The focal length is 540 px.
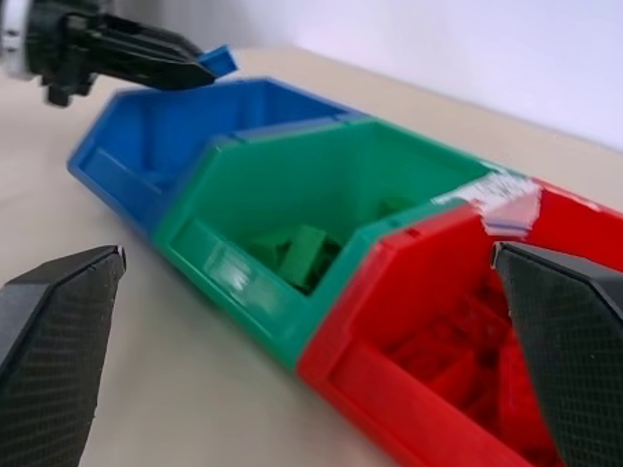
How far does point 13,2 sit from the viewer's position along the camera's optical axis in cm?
29.0

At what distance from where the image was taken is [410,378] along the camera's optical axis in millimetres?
207

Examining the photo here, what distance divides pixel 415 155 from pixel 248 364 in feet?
0.581

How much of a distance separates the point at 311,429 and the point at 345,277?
6.5 centimetres

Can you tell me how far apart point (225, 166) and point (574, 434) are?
241 mm

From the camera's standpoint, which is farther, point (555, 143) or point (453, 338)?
point (555, 143)

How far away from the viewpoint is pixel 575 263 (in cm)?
8.5

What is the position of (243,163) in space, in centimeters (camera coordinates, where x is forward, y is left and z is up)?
(30.3, 3.9, 3.9)

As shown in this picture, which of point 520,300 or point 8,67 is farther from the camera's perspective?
point 8,67

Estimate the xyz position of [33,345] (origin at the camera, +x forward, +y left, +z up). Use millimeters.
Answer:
(65, 34, -14)

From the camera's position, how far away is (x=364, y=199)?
377 mm

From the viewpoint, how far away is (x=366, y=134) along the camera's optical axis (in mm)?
370

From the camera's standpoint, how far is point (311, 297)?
23.4cm

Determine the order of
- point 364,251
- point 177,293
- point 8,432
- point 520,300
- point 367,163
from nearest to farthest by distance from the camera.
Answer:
point 8,432
point 520,300
point 364,251
point 177,293
point 367,163

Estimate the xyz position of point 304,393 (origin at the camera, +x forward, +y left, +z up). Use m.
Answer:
(0.246, 0.003, -0.072)

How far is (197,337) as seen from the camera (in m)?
0.271

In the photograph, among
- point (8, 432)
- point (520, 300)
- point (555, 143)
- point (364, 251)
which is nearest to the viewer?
point (8, 432)

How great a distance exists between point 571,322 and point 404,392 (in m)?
0.135

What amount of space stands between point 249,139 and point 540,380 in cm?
24.0

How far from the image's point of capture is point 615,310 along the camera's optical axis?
7.1 cm

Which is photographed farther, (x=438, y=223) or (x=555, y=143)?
(x=555, y=143)

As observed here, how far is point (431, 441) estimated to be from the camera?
196 millimetres

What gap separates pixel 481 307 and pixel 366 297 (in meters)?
0.076
